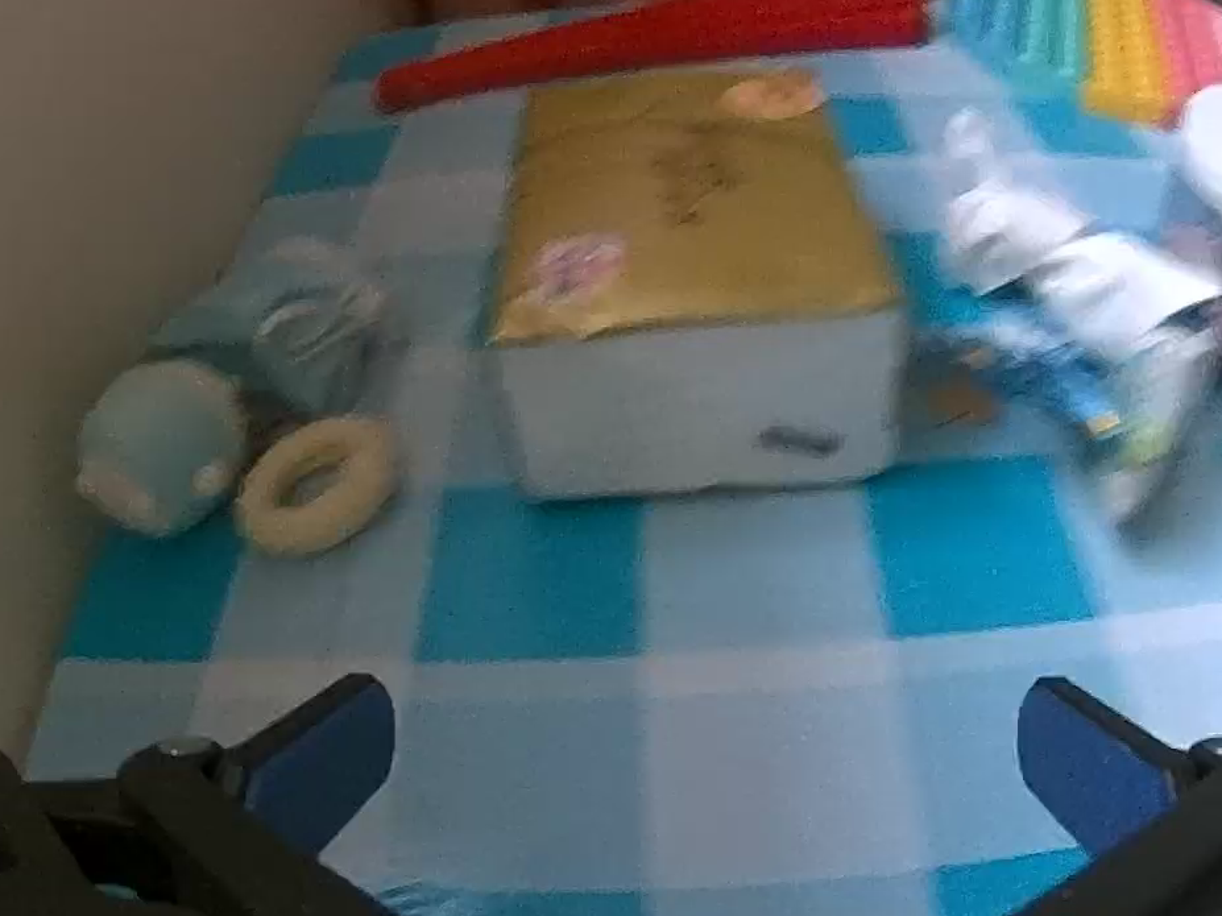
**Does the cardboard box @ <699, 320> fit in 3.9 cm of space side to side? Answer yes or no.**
No.

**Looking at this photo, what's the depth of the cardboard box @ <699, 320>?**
22.3 cm.

